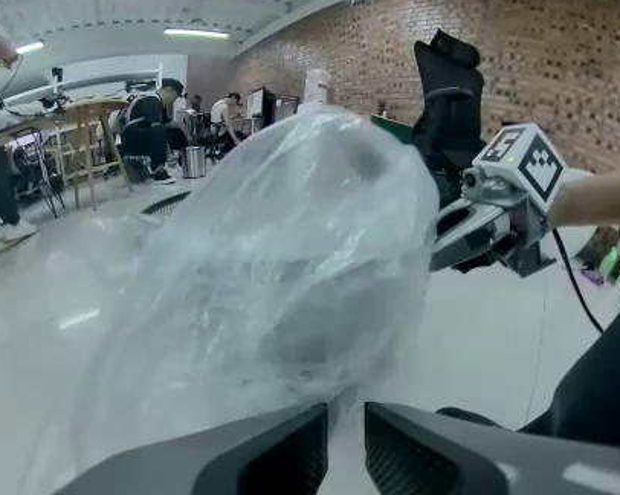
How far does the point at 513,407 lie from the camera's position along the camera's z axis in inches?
9.22

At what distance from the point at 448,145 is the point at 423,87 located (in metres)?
0.439

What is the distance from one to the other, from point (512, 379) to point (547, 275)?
2.598 feet

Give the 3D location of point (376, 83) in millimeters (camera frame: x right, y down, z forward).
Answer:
(677, -1920, 2407)

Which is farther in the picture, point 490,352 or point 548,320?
point 548,320

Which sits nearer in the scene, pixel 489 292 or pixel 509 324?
pixel 509 324

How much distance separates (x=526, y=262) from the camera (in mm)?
199

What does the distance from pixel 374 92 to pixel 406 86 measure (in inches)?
15.97

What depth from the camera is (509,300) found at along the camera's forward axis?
529mm

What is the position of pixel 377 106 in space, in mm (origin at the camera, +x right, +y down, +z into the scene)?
(704, -1634, 2444)

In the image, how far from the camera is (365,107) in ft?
8.492

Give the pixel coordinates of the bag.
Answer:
[281, 245]

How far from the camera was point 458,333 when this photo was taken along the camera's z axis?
1.345 feet

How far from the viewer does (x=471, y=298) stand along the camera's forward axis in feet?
1.751

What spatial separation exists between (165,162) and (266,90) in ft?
7.596

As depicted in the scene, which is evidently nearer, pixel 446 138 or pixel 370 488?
pixel 370 488

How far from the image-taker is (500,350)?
356 mm

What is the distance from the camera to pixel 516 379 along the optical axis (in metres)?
0.283
